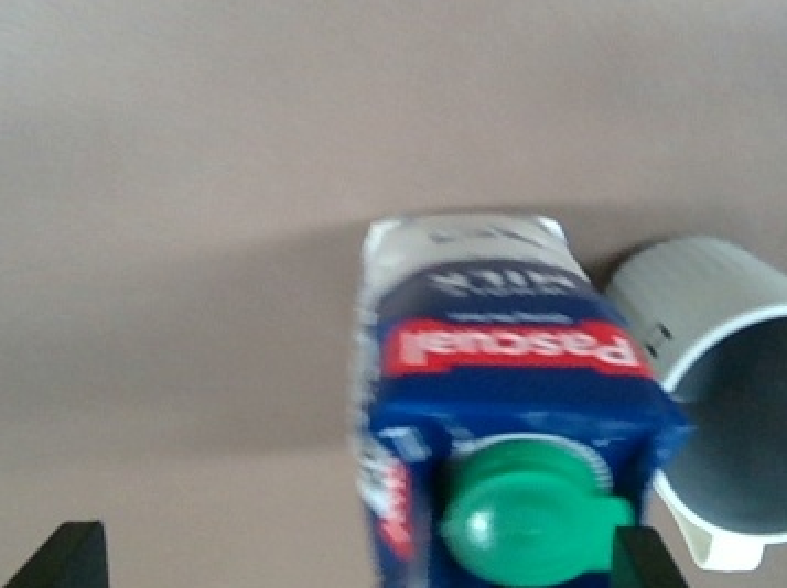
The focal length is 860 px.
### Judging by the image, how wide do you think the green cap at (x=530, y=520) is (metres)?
0.036 m.

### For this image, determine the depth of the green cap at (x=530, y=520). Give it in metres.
0.162 m.

